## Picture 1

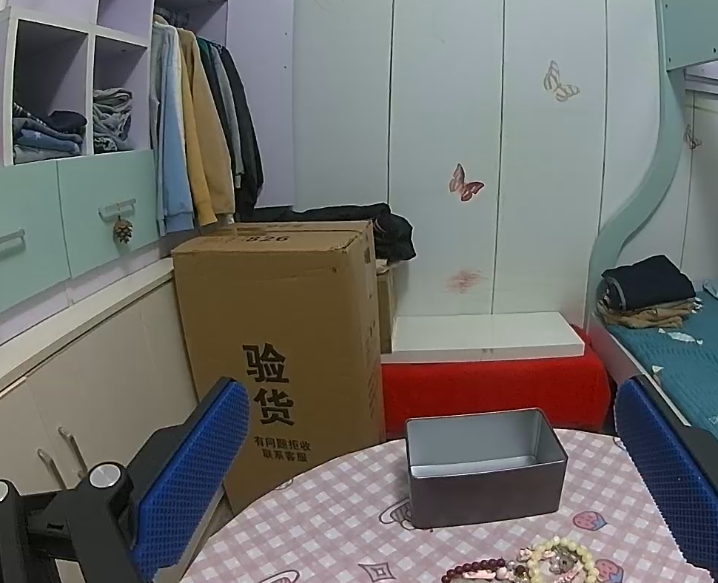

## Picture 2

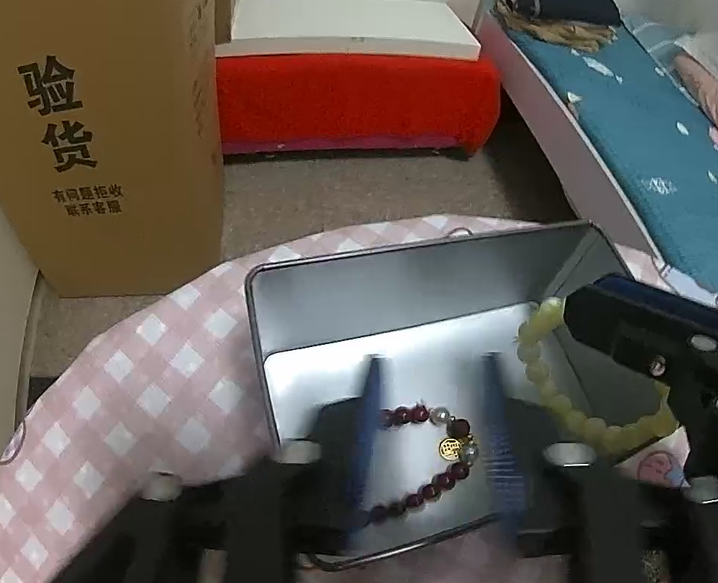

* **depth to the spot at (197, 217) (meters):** 0.86
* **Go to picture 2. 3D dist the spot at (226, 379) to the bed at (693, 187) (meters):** 1.03
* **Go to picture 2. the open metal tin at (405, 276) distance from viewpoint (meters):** 0.17
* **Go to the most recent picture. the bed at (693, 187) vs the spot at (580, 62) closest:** bed at (693, 187)
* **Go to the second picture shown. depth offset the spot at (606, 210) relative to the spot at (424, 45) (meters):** -0.21
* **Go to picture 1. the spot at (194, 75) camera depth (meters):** 1.13
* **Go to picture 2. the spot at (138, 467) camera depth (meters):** 0.17
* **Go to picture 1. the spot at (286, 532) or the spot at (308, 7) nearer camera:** spot at (286, 532)
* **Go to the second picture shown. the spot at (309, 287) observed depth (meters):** 0.16
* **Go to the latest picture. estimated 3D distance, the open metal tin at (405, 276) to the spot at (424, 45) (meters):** 1.08
